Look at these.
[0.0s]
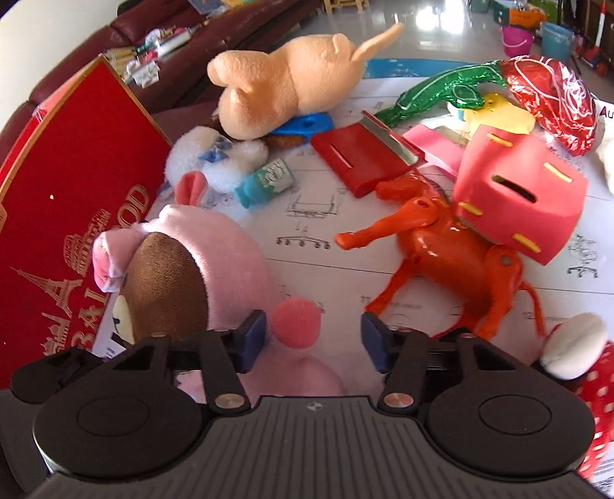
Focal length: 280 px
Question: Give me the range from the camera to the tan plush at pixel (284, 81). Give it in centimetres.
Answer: 25.3 cm

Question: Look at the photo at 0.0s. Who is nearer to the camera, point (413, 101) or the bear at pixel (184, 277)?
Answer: the bear at pixel (184, 277)

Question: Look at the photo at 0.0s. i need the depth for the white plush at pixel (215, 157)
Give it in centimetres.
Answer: 28.9 cm

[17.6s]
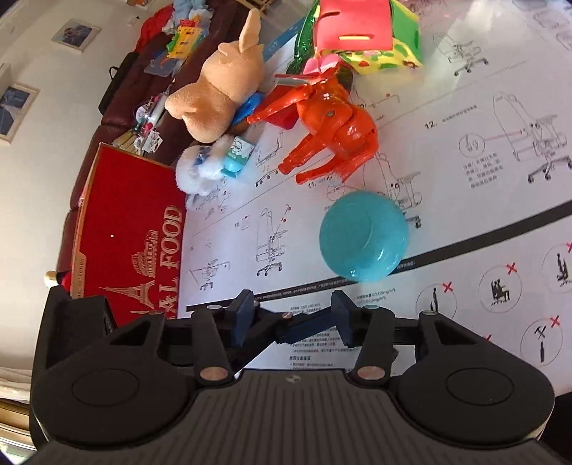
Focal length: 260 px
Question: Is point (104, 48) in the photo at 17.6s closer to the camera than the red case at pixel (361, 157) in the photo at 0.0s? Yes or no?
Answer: no

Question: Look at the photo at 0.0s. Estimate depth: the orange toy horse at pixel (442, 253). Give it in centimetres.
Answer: 16.9 cm

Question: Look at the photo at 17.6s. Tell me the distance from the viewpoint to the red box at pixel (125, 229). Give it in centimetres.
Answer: 38.5 cm

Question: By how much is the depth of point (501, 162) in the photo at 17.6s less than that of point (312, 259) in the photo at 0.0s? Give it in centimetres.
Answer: 10.8 cm

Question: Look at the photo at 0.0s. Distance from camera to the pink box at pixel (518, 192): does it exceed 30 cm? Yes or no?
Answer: no

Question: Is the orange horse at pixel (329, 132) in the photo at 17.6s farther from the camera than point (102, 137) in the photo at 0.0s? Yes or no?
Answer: no

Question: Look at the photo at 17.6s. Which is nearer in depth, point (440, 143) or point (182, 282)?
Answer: point (440, 143)

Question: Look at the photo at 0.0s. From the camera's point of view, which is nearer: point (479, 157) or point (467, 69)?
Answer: point (479, 157)

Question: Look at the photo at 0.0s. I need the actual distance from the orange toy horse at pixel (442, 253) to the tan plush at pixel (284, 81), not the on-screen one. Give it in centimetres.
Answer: 22.1 cm

